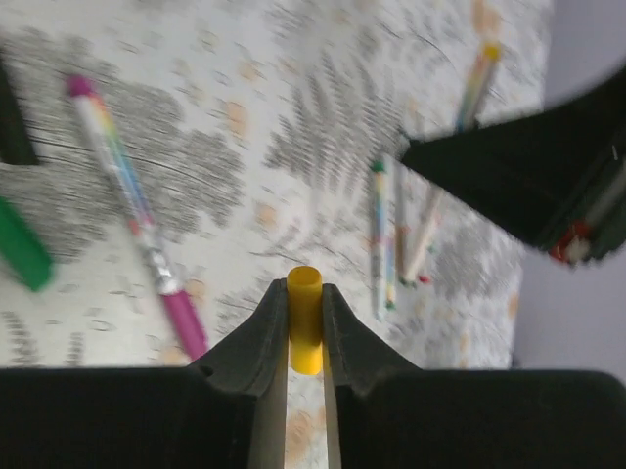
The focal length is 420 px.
**Question:** Give the 3D distance separating the surface at (443, 21) and the surface at (527, 132). Use a full sentence.
**Answer:** Measured in 3D, the distance from the surface at (443, 21) to the surface at (527, 132) is 24.0 cm.

**Question:** Give the 3D distance separating the surface at (242, 243) and the surface at (38, 97). Use a full sentence.
**Answer:** Measured in 3D, the distance from the surface at (242, 243) to the surface at (38, 97) is 11.8 cm.

**Question:** Give the 3D distance separating the surface at (512, 216) and the surface at (255, 145). Use a full sentence.
**Answer:** Measured in 3D, the distance from the surface at (512, 216) to the surface at (255, 145) is 13.9 cm.

**Question:** Find the distance between the surface at (512, 216) and the camera. Use a full sentence.
**Answer:** The estimated depth of the surface at (512, 216) from the camera is 19.7 cm.

**Question:** hey which is further back, the surface at (427, 146) or the surface at (443, 21)
Use a full sentence.
**Answer:** For the surface at (427, 146) versus the surface at (443, 21), the deeper object is the surface at (443, 21).

**Question:** Which is closer: the surface at (255, 145), the surface at (38, 97)? Use a full sentence.
**Answer:** Looking at the surface at (255, 145) and the surface at (38, 97), the camera sits closer to the surface at (38, 97).

**Question:** What distance separates the surface at (527, 132) from the camera? Use a full sentence.
**Answer:** In this image, the depth of the surface at (527, 132) is roughly 18.8 cm.

**Question:** please estimate depth for the surface at (242, 243)
Use a full sentence.
**Answer:** The camera sees the surface at (242, 243) at a depth of 24.0 cm.

